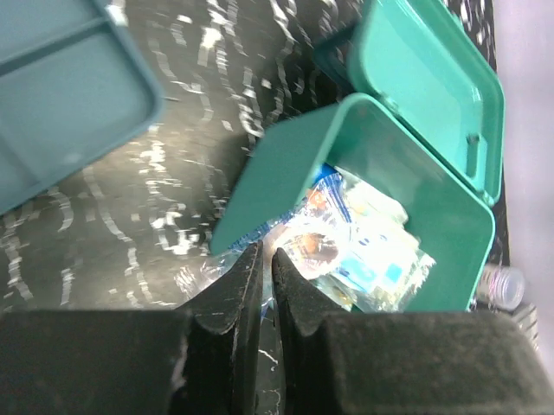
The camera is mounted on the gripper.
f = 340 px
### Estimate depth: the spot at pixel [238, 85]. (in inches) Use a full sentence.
The spot at pixel [238, 85] appears at a camera distance of 12.4 in.

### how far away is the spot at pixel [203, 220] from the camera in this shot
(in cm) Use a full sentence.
In this image, the depth of the spot at pixel [203, 220] is roughly 30.9 cm.

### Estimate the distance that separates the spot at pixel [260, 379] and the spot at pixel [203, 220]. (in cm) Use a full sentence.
Measured in 3D, the distance from the spot at pixel [260, 379] to the spot at pixel [203, 220] is 18.1 cm.

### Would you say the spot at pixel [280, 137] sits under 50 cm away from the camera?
Yes.

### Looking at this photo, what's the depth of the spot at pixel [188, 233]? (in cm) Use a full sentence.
The spot at pixel [188, 233] sits 30.3 cm from the camera.

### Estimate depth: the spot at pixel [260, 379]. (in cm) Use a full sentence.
The spot at pixel [260, 379] has a depth from the camera of 35.4 cm.

